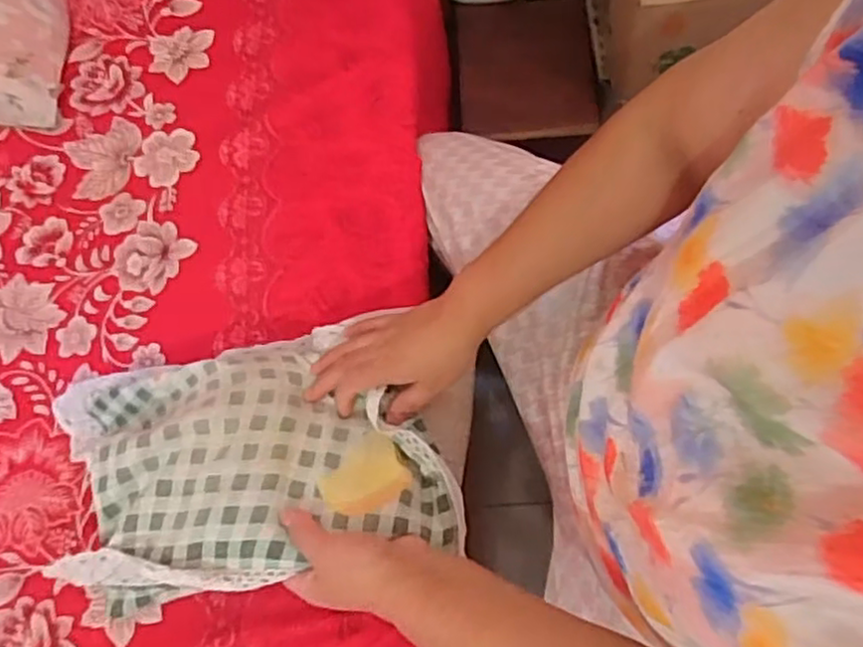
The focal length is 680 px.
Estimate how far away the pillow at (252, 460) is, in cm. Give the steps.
Edges: (45, 569), (458, 479)
Physical span ~ 36.9 cm
Span in pixels = sqrt((458 - 45)**2 + (569 - 479)**2) = 423 px
Distance = focal length * physical span / span in pixels = 680 * 36.9 / 423 = 59.3 cm
